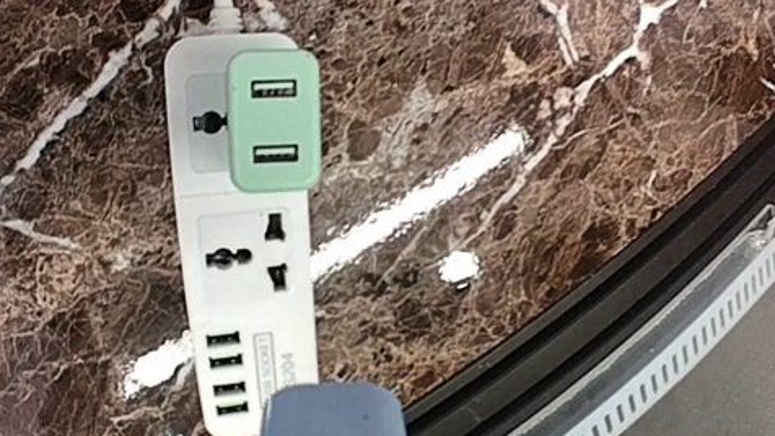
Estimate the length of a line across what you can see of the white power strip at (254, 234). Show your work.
Physical size ≈ 4.7 cm
Edges: (180, 240), (308, 230)
Size in the image = √((308 − 180)² + (240 − 230)²) = 128 px
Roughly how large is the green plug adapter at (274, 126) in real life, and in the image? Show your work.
Physical size ≈ 3.9 cm
Edges: (272, 51), (276, 191)
Size in the image = √((276 − 272)² + (191 − 51)²) = 140 px
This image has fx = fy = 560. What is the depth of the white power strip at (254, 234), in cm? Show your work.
Depth = focal length × physical size ÷ size in the image = 560 × 4.7 ÷ 128 = 20.6 cm
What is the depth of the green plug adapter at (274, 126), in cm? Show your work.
Depth = focal length × physical size ÷ size in the image = 560 × 3.9 ÷ 140 = 15.6 cm
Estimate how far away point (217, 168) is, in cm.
19.4
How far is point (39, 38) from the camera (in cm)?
19.3
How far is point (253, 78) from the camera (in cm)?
14.7
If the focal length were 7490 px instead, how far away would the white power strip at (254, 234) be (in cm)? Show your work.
Depth = focal length × physical size ÷ size in the image = 7490 × 4.7 ÷ 128 = 275.0 cm
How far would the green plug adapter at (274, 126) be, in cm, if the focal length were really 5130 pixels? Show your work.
Depth = focal length × physical size ÷ size in the image = 5130 × 3.9 ÷ 140 = 142.9 cm
